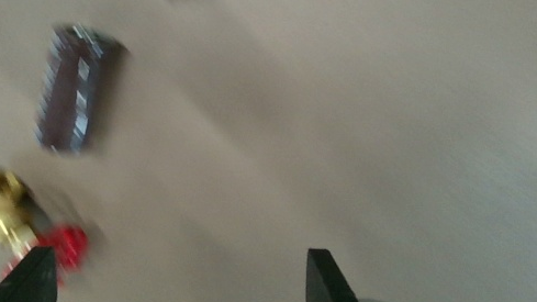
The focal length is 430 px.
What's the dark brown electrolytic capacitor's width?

2.6 cm

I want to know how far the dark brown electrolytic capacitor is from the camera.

21.1 cm

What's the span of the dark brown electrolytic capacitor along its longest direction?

6.4 cm

